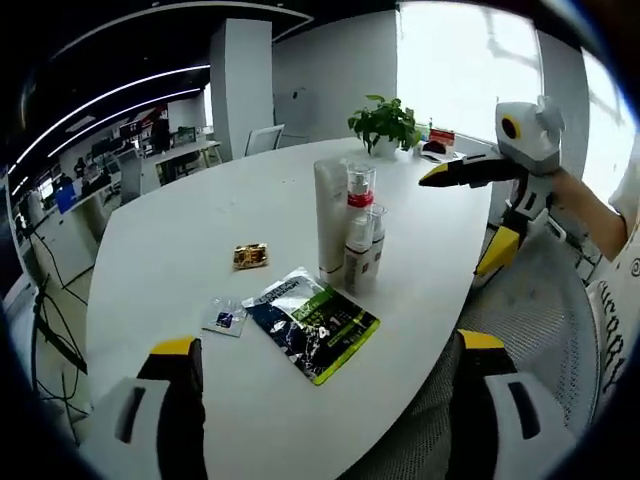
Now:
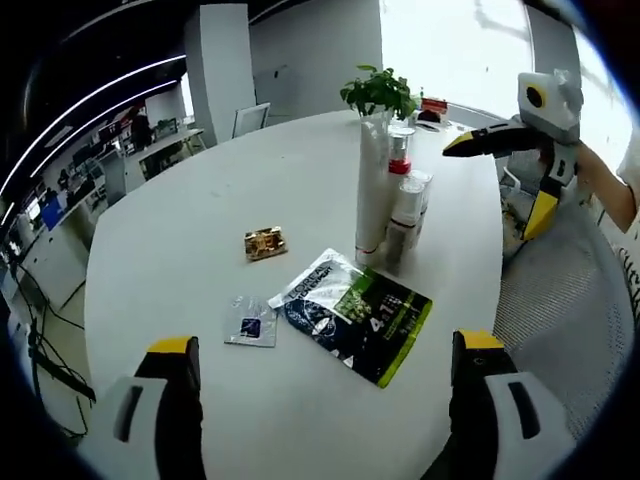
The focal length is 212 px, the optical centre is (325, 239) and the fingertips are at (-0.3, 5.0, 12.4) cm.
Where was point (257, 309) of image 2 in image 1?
[233, 306]
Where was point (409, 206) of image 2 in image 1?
[359, 235]
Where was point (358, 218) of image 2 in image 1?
[319, 243]
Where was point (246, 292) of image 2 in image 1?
[227, 293]
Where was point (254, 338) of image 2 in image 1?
[225, 328]
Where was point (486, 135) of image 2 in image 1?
[462, 166]
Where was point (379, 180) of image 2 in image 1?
[334, 212]
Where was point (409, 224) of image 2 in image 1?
[359, 251]
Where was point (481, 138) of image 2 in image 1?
[456, 169]
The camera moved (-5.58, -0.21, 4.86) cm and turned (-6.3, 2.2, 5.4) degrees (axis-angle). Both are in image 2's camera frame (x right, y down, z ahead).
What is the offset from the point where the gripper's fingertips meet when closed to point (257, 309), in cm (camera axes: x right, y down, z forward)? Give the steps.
In image 1: (233, 306)
Lens distortion: too large to triangulate
Depth ≈ 23.2 cm
Right of the camera ≈ -8.0 cm
Down from the camera ≈ 8.2 cm
Offset = (right, down, depth) − fingertips = (-8.0, 8.2, 23.2) − (-0.3, 5.0, 12.4) = (-7.7, 3.2, 10.8) cm
Between the fingers? no
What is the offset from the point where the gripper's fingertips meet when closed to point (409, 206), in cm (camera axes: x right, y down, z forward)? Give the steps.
In image 1: (359, 235)
Lens distortion: too large to triangulate
Depth ≈ 19.5 cm
Right of the camera ≈ 8.3 cm
Down from the camera ≈ -3.3 cm
Offset = (right, down, depth) − fingertips = (8.3, -3.3, 19.5) − (-0.3, 5.0, 12.4) = (8.6, -8.3, 7.1) cm
Between the fingers? no
